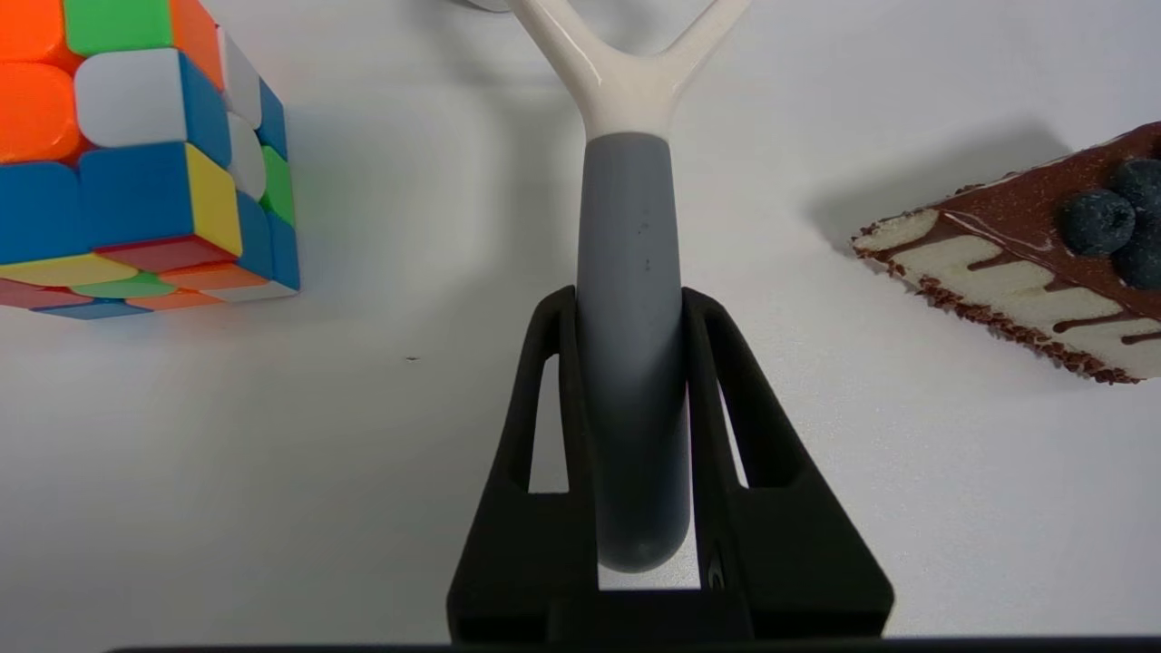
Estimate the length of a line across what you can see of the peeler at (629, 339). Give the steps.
Real size ≈ 10.9 cm
Opposite edges: (629, 54), (629, 571)
Size in the image = 571 − 54 = 517 px
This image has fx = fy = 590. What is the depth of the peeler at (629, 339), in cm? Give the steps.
Depth = focal length × real size / size in the image = 590 × 10.9 / 517 = 12.4 cm
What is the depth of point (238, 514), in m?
0.153
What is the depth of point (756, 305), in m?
0.178
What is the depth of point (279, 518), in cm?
15.5
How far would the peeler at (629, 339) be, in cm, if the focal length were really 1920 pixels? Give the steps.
Depth = focal length × real size / size in the image = 1920 × 10.9 / 517 = 40.5 cm
